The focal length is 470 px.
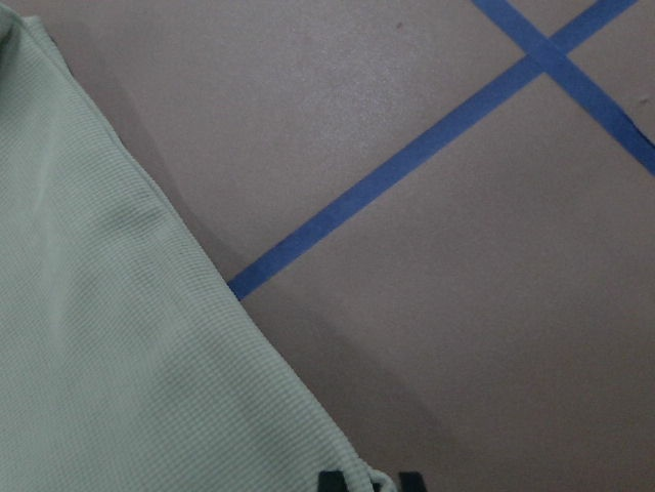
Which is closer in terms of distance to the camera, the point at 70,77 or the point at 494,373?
the point at 494,373

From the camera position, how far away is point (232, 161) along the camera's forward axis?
0.211 metres

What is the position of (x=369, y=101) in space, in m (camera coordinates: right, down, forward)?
(0.018, -0.061, 0.201)

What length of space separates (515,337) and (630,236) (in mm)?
54

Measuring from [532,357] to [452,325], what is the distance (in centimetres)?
2.9

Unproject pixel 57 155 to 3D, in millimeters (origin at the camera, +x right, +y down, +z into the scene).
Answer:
(-127, -42, 222)

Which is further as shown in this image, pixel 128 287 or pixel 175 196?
pixel 175 196

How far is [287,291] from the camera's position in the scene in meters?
0.191

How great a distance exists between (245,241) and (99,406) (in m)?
0.086

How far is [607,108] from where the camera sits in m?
0.177

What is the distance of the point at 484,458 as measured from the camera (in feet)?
0.528

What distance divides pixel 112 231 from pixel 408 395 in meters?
0.138

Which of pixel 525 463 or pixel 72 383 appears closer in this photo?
pixel 525 463

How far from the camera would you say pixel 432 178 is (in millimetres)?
187

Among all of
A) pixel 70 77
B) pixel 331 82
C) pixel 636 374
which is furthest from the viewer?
pixel 70 77

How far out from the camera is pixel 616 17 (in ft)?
0.604

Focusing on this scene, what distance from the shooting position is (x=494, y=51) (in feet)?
0.633

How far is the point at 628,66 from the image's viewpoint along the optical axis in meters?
0.179

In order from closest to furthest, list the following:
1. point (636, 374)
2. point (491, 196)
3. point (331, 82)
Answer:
1. point (636, 374)
2. point (491, 196)
3. point (331, 82)

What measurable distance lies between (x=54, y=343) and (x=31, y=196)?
74mm

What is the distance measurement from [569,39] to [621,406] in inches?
5.43

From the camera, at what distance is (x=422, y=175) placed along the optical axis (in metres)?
0.189

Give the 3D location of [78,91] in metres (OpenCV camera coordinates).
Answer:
(-0.123, -0.075, 0.231)
